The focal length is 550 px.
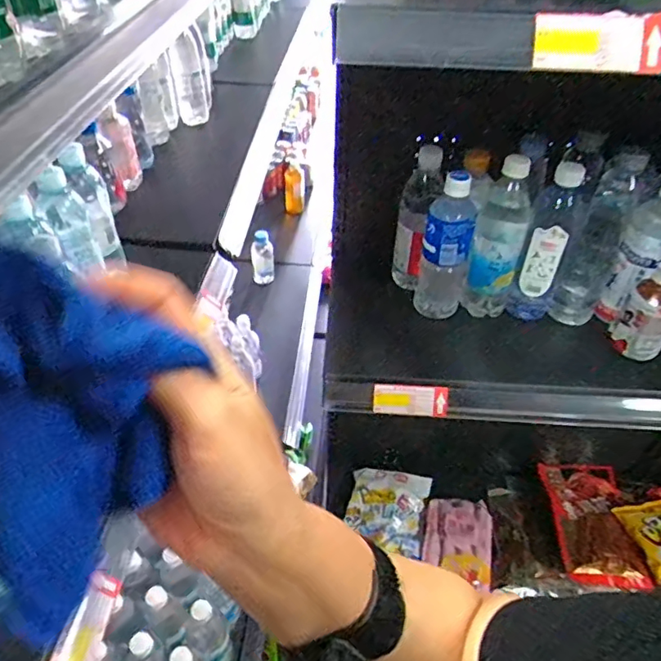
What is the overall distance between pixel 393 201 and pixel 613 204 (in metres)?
0.27

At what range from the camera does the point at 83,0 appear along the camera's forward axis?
44.1cm

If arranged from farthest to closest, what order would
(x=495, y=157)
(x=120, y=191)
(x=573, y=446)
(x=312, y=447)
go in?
(x=312, y=447), (x=573, y=446), (x=120, y=191), (x=495, y=157)

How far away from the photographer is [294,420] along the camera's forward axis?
1.55 m

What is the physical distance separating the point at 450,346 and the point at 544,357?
5.20 inches

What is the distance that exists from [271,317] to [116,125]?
0.79 m

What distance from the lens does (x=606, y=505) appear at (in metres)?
1.10

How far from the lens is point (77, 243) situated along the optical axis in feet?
2.26

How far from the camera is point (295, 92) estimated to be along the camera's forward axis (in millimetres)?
2480

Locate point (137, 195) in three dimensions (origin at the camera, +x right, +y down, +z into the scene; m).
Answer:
(-0.404, -0.281, 1.147)

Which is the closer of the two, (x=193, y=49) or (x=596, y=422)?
(x=596, y=422)

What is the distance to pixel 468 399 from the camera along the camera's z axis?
0.71 m

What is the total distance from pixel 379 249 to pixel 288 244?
1.19 m

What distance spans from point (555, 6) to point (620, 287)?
37.4 cm

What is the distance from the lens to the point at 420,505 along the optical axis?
45.03 inches

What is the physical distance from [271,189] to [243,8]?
550 mm

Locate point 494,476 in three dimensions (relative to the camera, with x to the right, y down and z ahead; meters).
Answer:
(0.346, 0.308, 1.160)

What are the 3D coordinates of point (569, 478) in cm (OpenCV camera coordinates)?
(49.4, 30.5, 113.5)

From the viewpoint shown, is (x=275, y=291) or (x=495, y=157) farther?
(x=275, y=291)

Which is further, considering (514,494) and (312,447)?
(312,447)

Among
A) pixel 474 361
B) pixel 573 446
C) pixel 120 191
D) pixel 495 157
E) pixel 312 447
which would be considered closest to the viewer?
pixel 495 157

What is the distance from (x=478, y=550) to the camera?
1.06 metres

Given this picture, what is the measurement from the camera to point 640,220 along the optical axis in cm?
65.6
